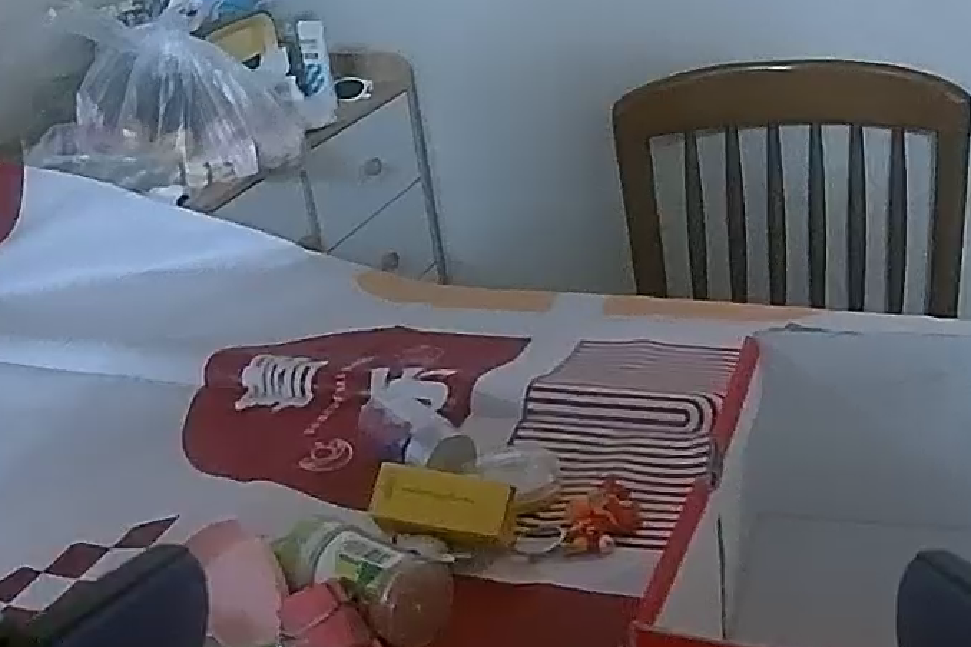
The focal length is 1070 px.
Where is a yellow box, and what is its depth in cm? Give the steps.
Position in the image: (463, 510)
Edges: (373, 494), (514, 518)
Size in the image = sqrt((514 - 373)^2 + (518 - 494)^2) = 143 px
Real size ≈ 7.5 cm
Distance from the camera = focal length * real size / size in the image = 1070 * 7.5 / 143 = 56.1 cm
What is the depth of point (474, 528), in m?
0.527
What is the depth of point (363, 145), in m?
1.377
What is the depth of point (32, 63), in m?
1.098
